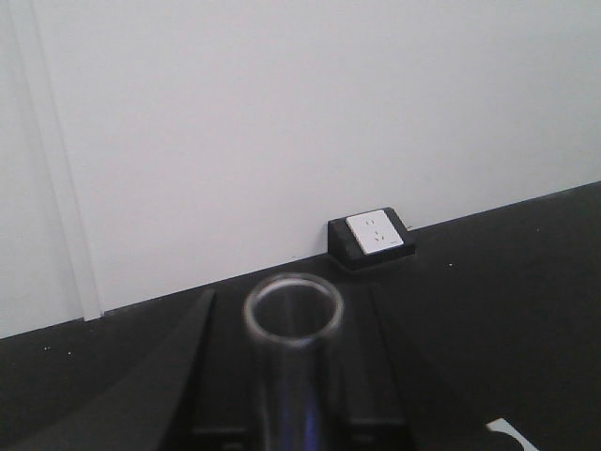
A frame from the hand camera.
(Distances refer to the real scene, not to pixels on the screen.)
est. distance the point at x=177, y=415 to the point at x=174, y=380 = 0.9 cm
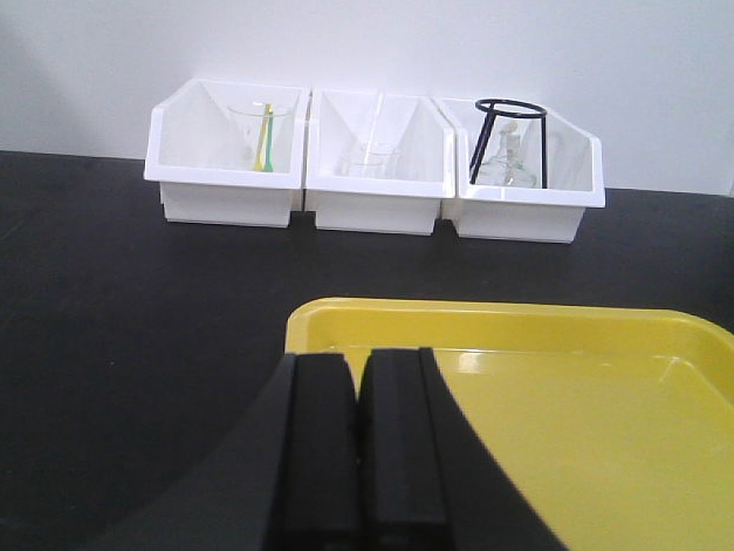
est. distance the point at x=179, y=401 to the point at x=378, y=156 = 49.6 cm
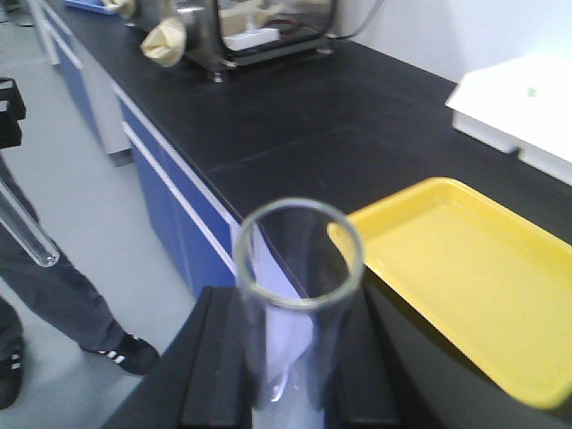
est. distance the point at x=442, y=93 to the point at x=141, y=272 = 112.0 cm
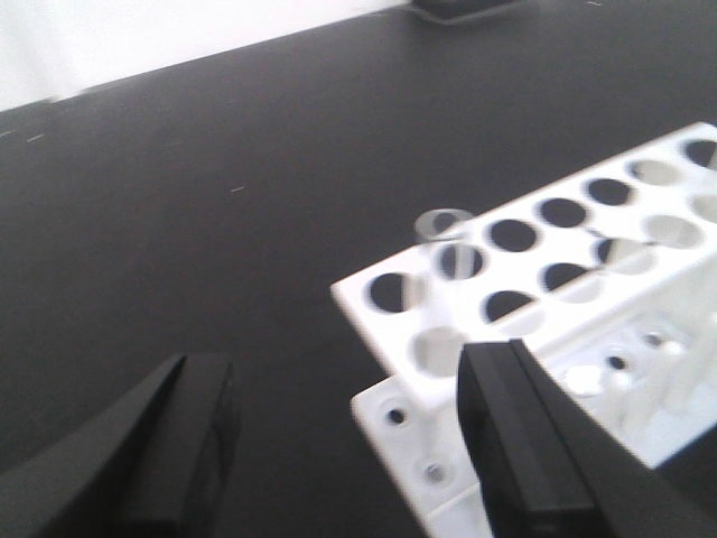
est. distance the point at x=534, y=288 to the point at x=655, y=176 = 10.8 cm
